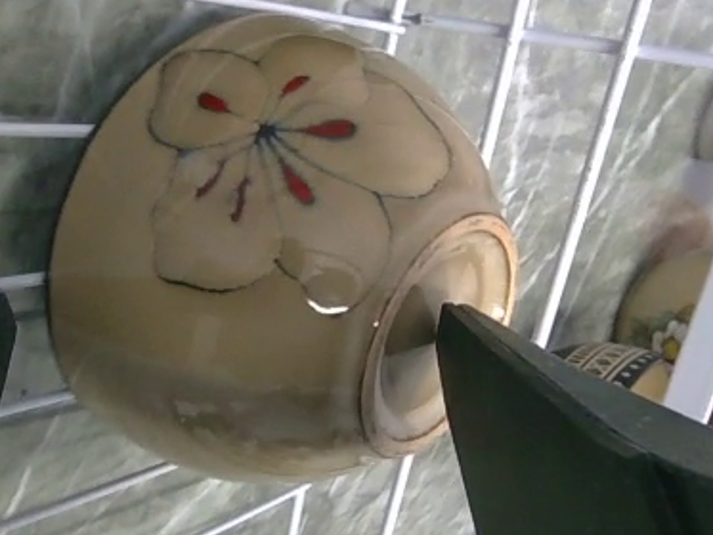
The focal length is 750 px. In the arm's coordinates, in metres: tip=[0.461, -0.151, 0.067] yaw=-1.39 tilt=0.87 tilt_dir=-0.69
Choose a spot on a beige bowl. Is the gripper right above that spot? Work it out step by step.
Beige bowl: pixel (281, 207)
Spot straight below the gripper: (221, 315)
Error right in the image ≈ 0.006 m
Error up in the image ≈ 0.024 m
Image right, in the arm's axes = (cos(yaw), sin(yaw)) = (cos(-1.39), sin(-1.39)) = (0.180, -0.984)
Image up, in the arm's axes = (-sin(yaw), cos(yaw)) = (0.984, 0.180)
Move = error right · image right + error up · image up = 0.006 · (0.180, -0.984) + 0.024 · (0.984, 0.180) = (0.025, -0.002) m
New position = tip + move = (0.461, -0.151) + (0.025, -0.002) = (0.486, -0.153) m
Length of the move = √(0.025² + (-0.002)²) = 0.025 m
Lined up (within 0.02 m)? 0.025 ≥ 0.02, so no
